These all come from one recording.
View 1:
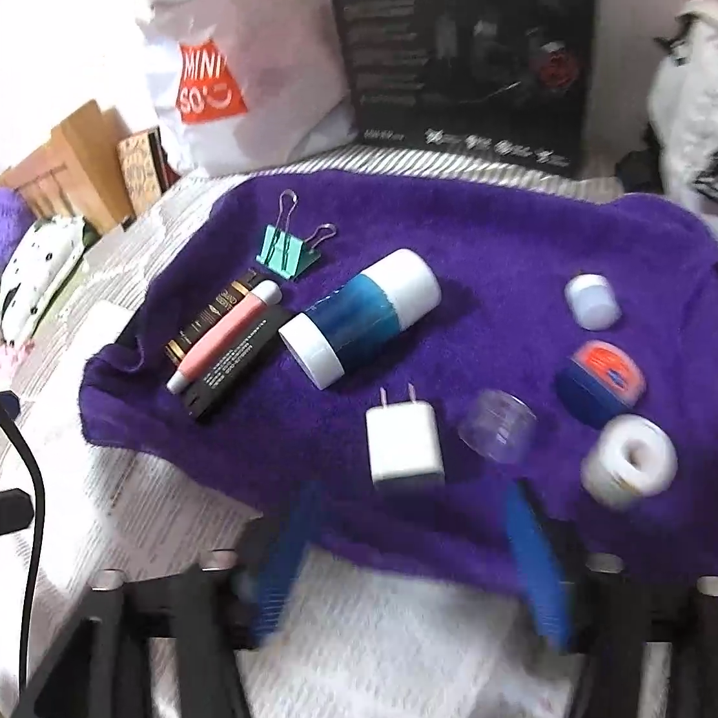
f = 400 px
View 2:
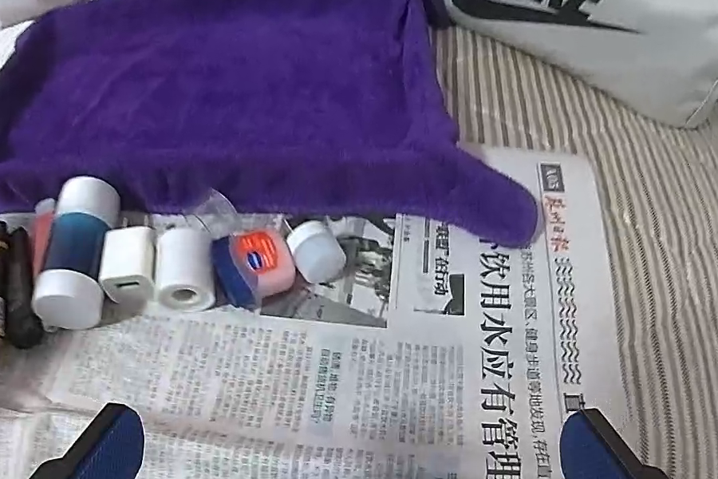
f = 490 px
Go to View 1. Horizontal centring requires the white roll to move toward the left.
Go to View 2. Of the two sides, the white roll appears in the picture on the left.
